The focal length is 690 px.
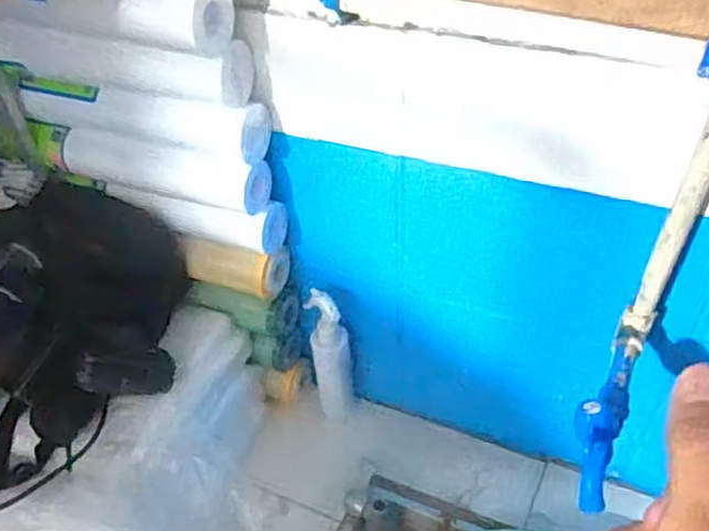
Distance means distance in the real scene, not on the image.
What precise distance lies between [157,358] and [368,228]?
0.294 m

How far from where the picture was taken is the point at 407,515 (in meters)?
0.898

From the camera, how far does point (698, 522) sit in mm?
216

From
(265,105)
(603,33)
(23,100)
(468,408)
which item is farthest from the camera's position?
(468,408)

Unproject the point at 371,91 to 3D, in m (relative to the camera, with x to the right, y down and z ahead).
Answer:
(0.015, -0.170, 0.722)

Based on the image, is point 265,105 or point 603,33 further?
point 265,105

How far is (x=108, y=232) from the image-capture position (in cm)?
88.4

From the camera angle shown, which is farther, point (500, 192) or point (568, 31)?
point (500, 192)

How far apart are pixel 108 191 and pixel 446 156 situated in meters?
0.413

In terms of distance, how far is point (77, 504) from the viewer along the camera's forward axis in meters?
0.673

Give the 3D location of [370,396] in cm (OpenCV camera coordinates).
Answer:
(2.0, 18.6, 95.3)

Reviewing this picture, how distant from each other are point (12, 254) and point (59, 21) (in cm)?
28.2

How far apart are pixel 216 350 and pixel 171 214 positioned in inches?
6.97

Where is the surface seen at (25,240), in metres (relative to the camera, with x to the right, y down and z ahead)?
(-0.404, -0.027, 0.845)

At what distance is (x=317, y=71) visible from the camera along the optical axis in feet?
2.349

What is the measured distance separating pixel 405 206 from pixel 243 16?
0.254 metres

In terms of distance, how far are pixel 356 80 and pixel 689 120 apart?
12.07 inches

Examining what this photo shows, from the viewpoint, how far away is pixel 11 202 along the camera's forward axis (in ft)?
2.668

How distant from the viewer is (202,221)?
32.31 inches

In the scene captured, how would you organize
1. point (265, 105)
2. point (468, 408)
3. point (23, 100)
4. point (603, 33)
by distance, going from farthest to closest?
point (468, 408), point (23, 100), point (265, 105), point (603, 33)

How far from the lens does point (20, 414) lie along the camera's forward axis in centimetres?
83.9

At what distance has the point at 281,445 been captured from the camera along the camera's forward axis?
38.46 inches
